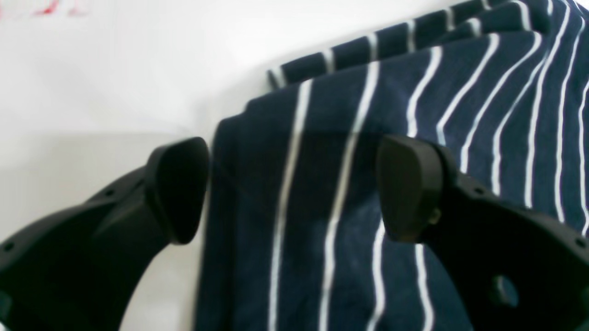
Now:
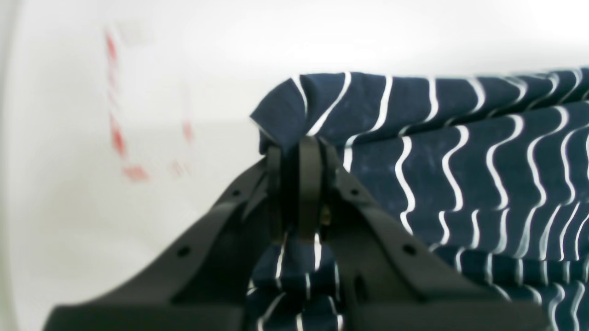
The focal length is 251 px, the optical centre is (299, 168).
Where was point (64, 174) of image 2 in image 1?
out of view
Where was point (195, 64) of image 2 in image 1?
out of view
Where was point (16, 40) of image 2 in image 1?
out of view
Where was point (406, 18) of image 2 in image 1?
out of view
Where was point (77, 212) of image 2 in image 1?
out of view
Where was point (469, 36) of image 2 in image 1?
out of view
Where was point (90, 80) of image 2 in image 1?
out of view
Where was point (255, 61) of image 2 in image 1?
out of view
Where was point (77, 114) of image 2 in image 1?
out of view
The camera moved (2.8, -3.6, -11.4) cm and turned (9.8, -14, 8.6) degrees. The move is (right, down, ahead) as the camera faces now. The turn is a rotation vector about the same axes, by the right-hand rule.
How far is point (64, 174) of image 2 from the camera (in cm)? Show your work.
Same point in image 1: out of view, so can't triangulate
Depth ≈ 25.3 cm
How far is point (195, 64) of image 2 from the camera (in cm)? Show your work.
Same point in image 1: out of view, so can't triangulate
Depth ≈ 25.4 cm
